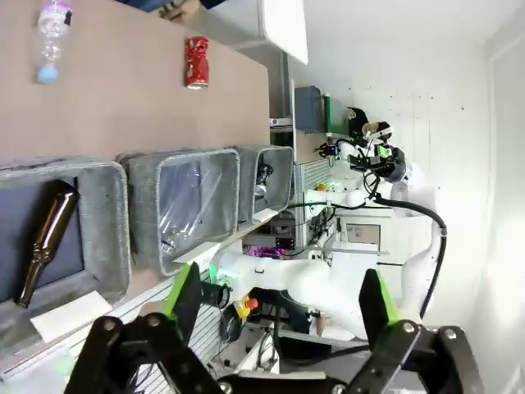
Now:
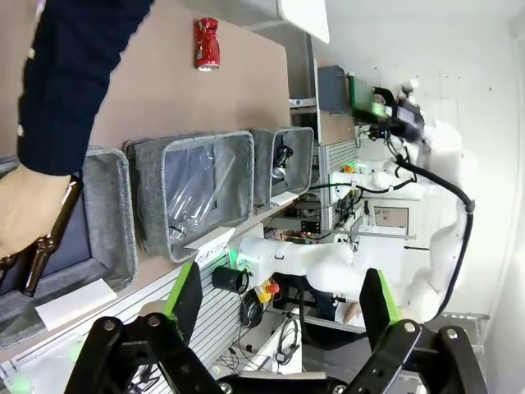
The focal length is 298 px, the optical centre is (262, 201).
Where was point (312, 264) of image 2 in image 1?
[291, 279]
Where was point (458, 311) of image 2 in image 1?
[431, 325]
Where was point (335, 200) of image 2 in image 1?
[309, 217]
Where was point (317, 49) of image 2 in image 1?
[294, 69]
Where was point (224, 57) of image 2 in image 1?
[212, 76]
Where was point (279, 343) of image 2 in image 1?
[258, 357]
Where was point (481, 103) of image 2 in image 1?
[453, 123]
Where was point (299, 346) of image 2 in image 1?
[276, 360]
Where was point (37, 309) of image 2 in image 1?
[32, 320]
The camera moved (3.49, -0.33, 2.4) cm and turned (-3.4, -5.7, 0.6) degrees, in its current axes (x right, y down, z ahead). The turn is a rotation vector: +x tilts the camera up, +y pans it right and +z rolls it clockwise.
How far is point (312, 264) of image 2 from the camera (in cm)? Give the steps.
Match in image 1: (291, 279)
Lens distortion: small
Without the rotation = (291, 279) rotated by (3.4, 5.7, -0.6) degrees = (321, 261)
Shift in x = 321 - 312 = 9 px, too small to triangulate
Depth by eye ≈ 93.2 cm
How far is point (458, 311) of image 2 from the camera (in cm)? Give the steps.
Match in image 1: (431, 325)
Lens distortion: too large to triangulate
Depth by eye ≈ 311.2 cm
